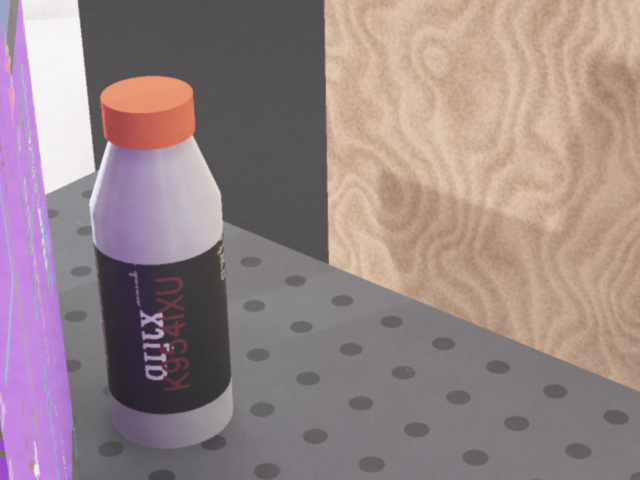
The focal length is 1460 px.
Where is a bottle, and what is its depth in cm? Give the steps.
Location: (160, 269)
Endpoints: (146, 77), (172, 447)
Apparent span = √((172 − 146)² + (447 − 77)²) = 371 px
Actual span ≈ 13.2 cm
Distance from the camera = focal length × actual span / apparent span = 1460 × 13.2 / 371 = 51.9 cm
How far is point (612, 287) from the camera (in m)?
0.776
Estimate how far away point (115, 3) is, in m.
1.779
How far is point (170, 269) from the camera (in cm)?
48.6
